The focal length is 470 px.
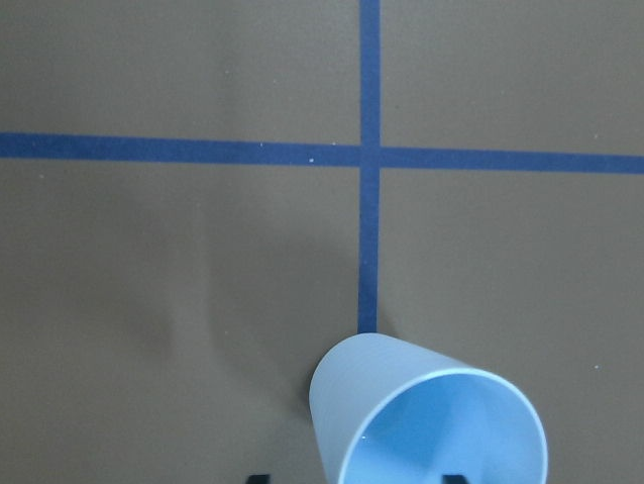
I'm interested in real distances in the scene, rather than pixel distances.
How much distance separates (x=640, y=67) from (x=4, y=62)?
0.309 m

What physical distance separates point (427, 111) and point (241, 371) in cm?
15.3

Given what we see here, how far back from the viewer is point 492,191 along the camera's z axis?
0.240 m

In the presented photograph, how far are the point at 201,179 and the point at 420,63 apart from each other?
118mm

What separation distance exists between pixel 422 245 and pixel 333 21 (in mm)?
113

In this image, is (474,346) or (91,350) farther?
(474,346)

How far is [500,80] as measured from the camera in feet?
0.774

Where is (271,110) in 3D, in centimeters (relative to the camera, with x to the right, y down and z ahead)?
(-2.3, -5.9, 21.1)

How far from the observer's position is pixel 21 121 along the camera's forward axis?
0.188 meters

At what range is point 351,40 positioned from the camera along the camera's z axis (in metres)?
0.217

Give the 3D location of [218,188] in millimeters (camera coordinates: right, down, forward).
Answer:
(-46, -24, 209)

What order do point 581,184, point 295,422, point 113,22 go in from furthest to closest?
point 581,184
point 295,422
point 113,22

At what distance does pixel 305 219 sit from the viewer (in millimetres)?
219

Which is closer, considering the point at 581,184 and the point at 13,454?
the point at 13,454

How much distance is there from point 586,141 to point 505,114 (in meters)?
0.052

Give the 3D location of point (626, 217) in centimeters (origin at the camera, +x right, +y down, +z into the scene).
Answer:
(17.0, -1.4, 26.1)

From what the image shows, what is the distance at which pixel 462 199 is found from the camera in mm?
237

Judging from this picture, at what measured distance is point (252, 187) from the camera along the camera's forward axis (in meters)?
0.212

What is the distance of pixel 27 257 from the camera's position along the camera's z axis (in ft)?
0.633

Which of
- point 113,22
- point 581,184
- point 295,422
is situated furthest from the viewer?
point 581,184

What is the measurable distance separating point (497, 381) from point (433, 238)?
3.10 inches

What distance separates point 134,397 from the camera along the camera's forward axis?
0.682 feet

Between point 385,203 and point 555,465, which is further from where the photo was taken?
point 555,465
